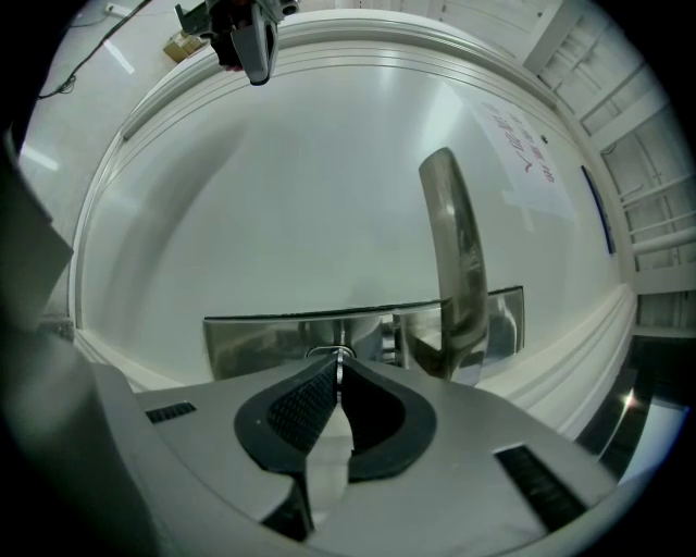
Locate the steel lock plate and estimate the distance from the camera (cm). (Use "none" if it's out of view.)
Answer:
x=273, y=338, 12 centimeters
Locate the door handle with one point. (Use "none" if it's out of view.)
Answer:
x=457, y=251
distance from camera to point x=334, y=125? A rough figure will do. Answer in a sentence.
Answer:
From the lens, point x=334, y=125 is about 16 centimeters away.
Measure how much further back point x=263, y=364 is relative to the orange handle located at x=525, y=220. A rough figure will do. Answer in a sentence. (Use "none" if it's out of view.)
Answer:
none
